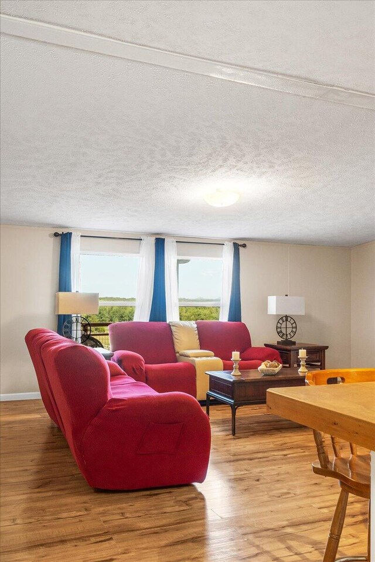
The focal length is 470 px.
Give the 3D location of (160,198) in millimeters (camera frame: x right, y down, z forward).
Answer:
(-299, -907, 5172)

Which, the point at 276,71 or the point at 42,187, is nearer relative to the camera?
the point at 276,71

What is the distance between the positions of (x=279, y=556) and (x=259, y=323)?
18.3ft

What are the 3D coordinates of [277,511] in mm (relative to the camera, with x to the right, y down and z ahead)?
(552, 1414, 2895)

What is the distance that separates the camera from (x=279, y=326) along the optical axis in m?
7.98

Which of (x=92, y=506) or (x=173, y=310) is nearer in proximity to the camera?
(x=92, y=506)

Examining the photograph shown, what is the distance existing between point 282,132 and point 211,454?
2.66 meters

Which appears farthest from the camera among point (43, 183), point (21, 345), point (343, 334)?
point (343, 334)

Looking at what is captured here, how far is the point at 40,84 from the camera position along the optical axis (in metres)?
2.66

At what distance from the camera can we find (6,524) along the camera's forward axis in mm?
2697

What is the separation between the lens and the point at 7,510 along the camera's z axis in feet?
9.46

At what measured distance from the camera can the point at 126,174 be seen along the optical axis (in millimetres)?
4398

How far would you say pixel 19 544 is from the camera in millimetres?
2471

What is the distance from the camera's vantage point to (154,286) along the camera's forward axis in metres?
7.07

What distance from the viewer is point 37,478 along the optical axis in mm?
3422

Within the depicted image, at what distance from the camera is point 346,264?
8.49 metres

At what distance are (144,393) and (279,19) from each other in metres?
2.66

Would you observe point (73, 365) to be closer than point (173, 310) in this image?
Yes

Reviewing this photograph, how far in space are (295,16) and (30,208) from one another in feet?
13.9

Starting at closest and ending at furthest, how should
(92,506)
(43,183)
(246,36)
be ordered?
(246,36), (92,506), (43,183)

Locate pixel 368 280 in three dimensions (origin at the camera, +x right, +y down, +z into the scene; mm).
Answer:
(3100, -10, 8055)

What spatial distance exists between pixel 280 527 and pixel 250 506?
0.32 m

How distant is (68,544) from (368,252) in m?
6.98
